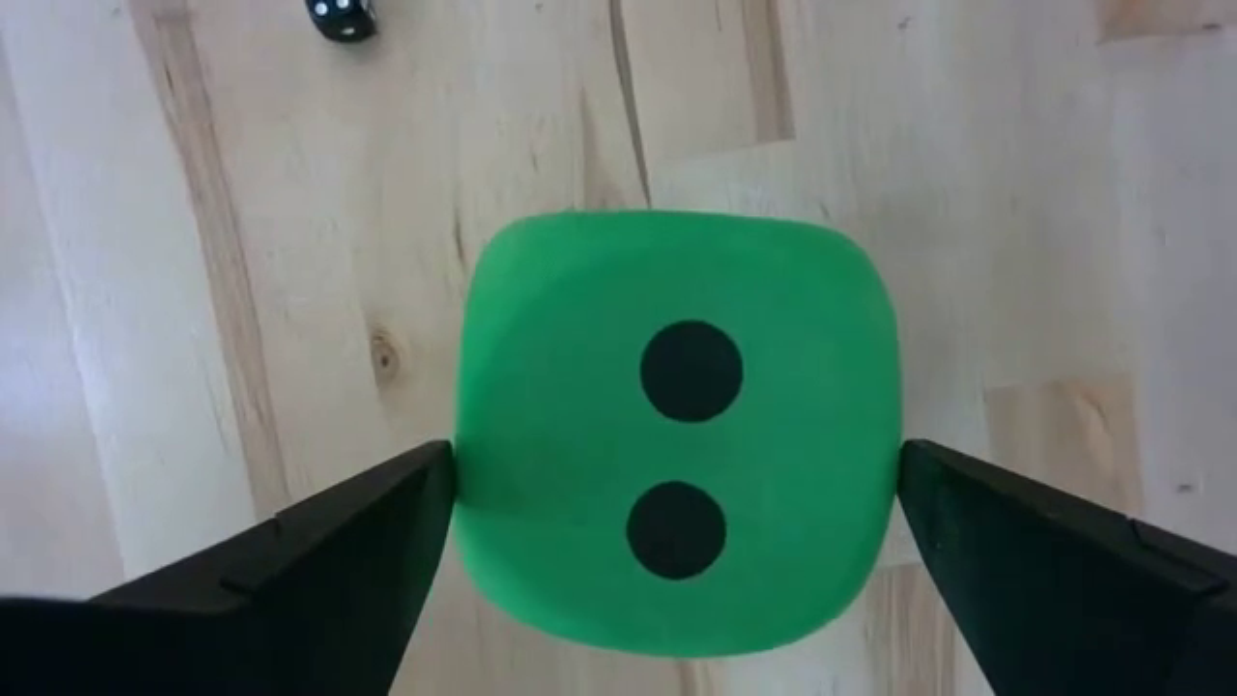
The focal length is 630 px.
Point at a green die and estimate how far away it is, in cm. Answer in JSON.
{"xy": [681, 424], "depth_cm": 10.2}
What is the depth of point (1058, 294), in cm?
17.9
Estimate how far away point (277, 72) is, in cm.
17.7
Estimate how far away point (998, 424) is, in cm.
18.1
